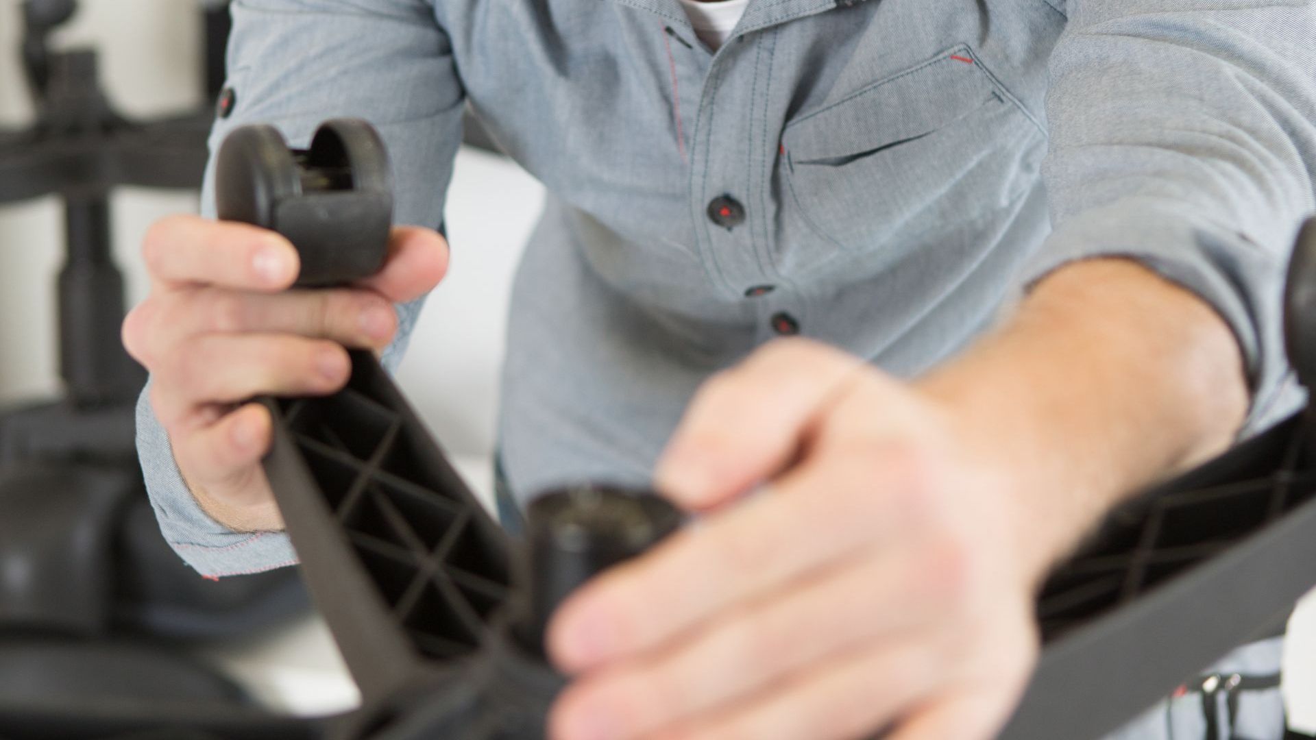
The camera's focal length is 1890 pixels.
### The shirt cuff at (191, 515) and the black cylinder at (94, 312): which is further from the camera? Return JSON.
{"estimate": "black cylinder"}

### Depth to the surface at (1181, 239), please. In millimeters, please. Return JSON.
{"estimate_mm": 667}

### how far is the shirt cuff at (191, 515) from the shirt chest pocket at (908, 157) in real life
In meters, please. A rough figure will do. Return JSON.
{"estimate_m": 0.40}

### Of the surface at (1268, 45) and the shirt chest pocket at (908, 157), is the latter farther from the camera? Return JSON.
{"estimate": true}

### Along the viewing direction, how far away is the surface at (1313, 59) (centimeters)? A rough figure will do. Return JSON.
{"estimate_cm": 76}

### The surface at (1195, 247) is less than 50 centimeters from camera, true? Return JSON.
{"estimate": false}

